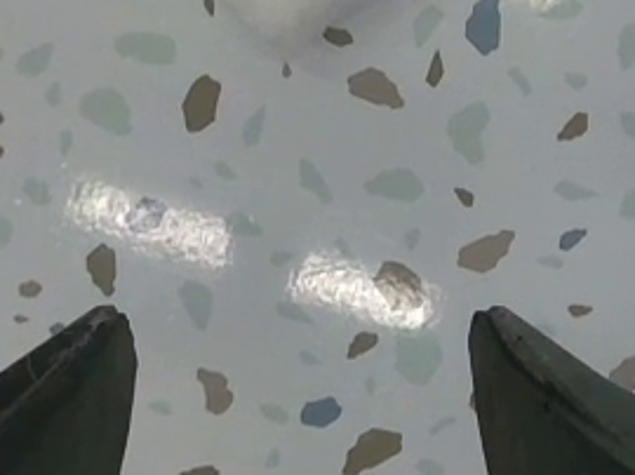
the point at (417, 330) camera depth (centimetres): 35
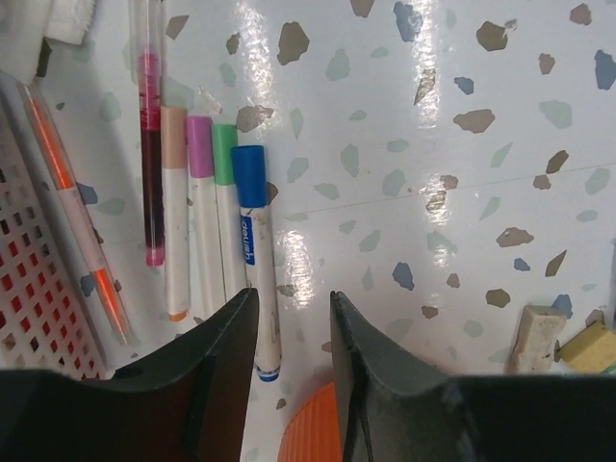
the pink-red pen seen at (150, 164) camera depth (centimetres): 19
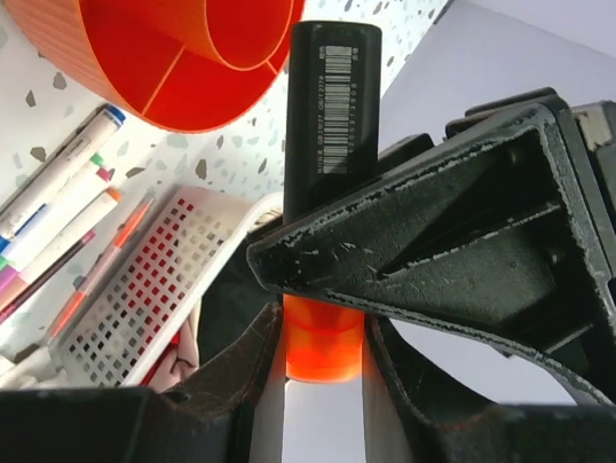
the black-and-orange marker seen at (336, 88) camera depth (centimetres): 11
